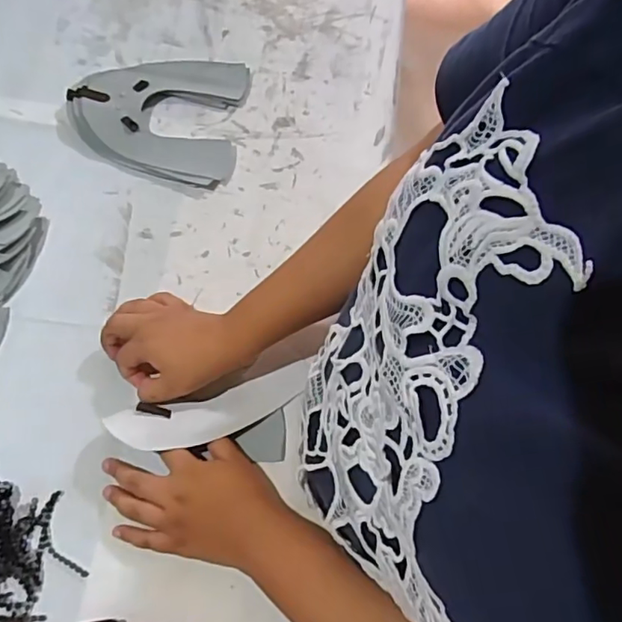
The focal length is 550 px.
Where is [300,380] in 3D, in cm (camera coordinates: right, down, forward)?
(-0.9, 6.3, 49.7)

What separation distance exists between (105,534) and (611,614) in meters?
0.405

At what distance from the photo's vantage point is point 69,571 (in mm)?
444

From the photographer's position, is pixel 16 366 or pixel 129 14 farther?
pixel 129 14

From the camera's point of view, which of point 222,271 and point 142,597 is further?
point 222,271

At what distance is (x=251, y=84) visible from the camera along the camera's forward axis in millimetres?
627

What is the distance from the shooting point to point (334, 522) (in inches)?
12.11

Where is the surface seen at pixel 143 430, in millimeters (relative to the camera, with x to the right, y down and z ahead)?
(-136, 98, 453)

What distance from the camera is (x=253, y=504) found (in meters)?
0.421

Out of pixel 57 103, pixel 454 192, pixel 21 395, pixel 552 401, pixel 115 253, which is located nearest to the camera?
pixel 552 401

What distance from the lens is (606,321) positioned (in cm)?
16.5

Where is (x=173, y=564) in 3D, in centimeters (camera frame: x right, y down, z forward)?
(-10.8, 20.0, 43.7)

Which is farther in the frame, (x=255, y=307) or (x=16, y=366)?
(x=16, y=366)

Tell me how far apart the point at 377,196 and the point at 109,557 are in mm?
355

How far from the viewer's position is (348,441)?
290 millimetres

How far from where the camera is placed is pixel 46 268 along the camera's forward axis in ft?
1.766

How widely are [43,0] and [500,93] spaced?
2.197 feet

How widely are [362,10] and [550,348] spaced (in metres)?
0.628

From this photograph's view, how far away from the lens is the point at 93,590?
0.438m

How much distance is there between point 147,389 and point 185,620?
182 mm

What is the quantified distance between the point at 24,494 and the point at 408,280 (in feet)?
1.310

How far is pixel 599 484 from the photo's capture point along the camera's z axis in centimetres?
15.7

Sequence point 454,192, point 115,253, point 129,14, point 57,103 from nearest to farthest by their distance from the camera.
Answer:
point 454,192, point 115,253, point 57,103, point 129,14
